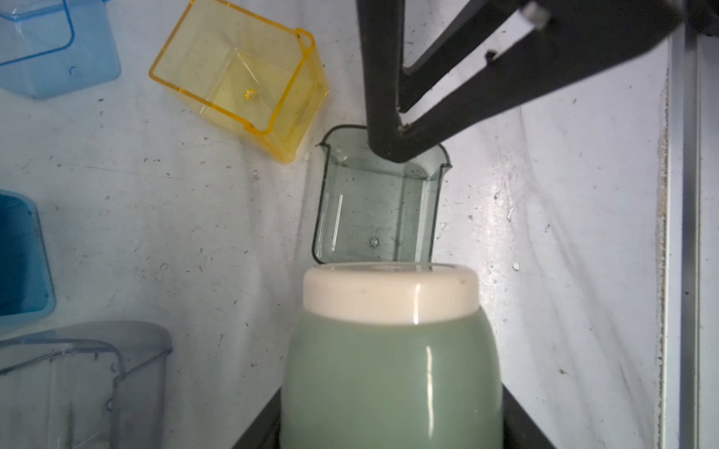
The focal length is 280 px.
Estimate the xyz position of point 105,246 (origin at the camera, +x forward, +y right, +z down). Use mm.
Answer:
(143, -120, 10)

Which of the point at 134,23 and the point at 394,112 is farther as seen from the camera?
the point at 134,23

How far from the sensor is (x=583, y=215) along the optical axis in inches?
5.44

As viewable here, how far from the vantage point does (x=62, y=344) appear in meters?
0.137

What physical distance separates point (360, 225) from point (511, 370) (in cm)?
10.0

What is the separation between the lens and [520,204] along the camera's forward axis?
140 mm

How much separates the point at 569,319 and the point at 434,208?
0.283ft

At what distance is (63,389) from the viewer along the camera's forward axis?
135 mm

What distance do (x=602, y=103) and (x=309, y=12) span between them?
0.556 ft

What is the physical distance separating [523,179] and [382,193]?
0.245 ft

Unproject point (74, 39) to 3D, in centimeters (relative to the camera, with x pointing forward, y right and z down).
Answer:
(15.3, -14.3, -8.7)

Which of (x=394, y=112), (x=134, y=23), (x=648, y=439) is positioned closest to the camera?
(x=394, y=112)

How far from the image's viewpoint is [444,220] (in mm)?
140

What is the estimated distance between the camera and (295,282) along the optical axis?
138 millimetres

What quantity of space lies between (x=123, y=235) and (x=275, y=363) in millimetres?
93

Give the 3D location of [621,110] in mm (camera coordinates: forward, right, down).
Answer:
(145, 147, -61)

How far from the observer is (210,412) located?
13.2cm

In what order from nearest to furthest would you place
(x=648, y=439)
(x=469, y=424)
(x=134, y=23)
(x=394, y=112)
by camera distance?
(x=469, y=424) → (x=394, y=112) → (x=648, y=439) → (x=134, y=23)

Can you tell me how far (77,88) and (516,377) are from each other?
0.256m

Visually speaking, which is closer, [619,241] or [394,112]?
[394,112]

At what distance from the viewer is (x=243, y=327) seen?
13.6 cm

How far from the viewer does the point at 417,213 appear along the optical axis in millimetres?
140

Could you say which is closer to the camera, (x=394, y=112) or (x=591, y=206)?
(x=394, y=112)
